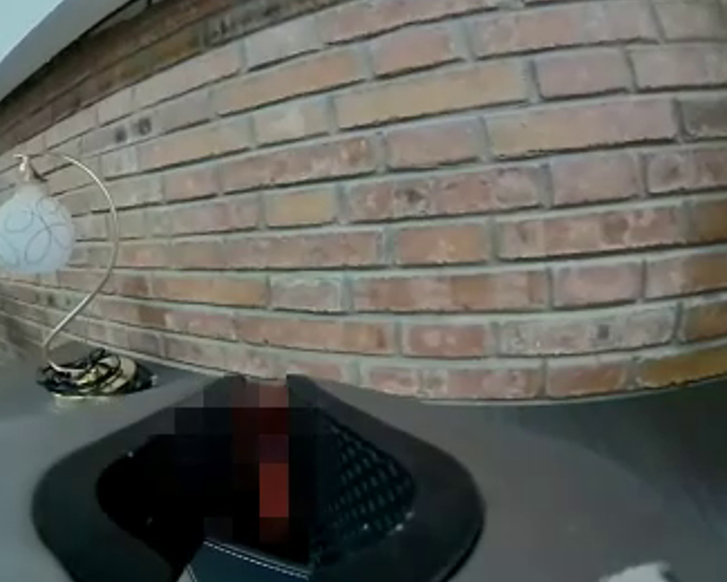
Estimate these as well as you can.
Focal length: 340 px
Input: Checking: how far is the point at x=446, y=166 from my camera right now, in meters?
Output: 0.381 m
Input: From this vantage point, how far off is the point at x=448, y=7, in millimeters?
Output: 319 mm
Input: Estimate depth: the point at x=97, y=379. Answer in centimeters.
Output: 43.2 cm
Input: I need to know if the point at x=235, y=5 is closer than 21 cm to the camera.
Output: no
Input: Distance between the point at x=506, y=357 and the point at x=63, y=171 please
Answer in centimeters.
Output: 90.0 cm
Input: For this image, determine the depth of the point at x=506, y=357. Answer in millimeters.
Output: 431 mm
